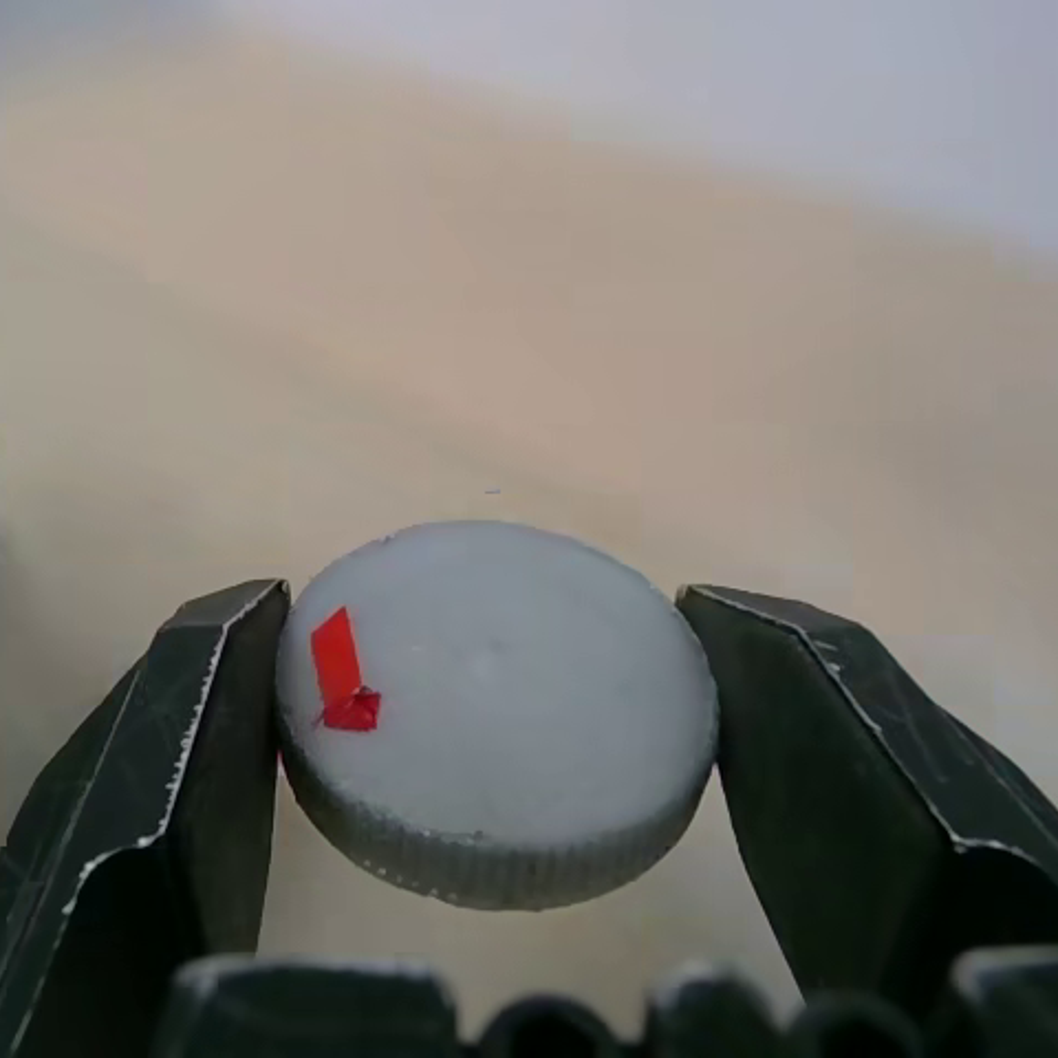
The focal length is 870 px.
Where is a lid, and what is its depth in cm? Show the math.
Location: (497, 708)
Edge pixels: (281, 715), (717, 715)
Size in pixels = 717 - 281 = 436 px
Real size ≈ 4.3 cm
Distance from the camera = focal length * real size / size in pixels = 870 * 4.3 / 436 = 8.6 cm
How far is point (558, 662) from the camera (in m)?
0.087
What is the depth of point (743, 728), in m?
0.086
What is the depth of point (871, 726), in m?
0.065
